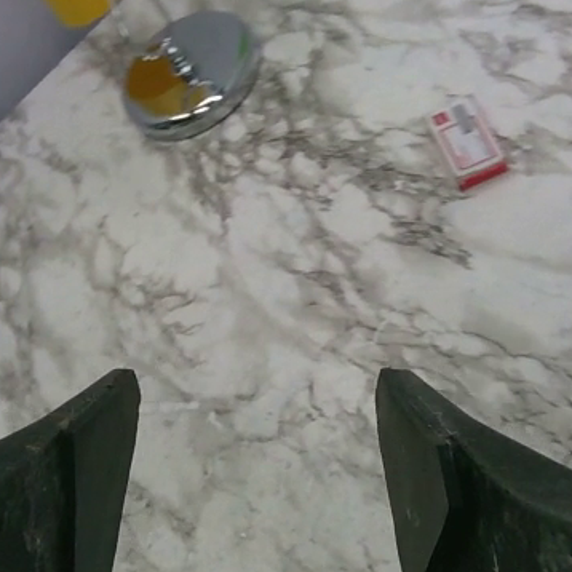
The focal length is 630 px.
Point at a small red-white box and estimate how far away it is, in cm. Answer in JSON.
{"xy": [462, 130], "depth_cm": 45.7}
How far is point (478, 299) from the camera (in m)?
0.42
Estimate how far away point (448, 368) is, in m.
0.41
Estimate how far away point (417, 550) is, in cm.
11.1
